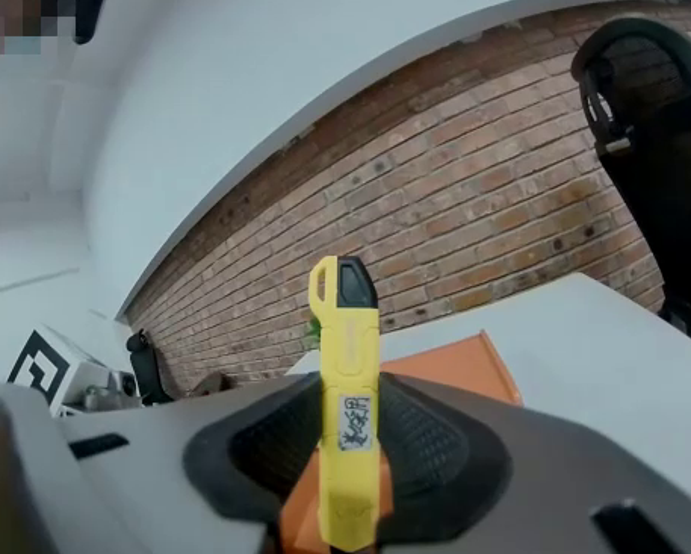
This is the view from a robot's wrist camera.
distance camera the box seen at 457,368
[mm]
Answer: 247 millimeters
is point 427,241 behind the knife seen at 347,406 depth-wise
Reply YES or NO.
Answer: YES
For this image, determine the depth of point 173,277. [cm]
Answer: 127.4 centimeters
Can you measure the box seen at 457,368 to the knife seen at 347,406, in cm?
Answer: 19.6 centimeters
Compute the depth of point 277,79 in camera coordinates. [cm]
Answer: 54.9 centimeters
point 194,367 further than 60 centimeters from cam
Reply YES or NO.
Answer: YES
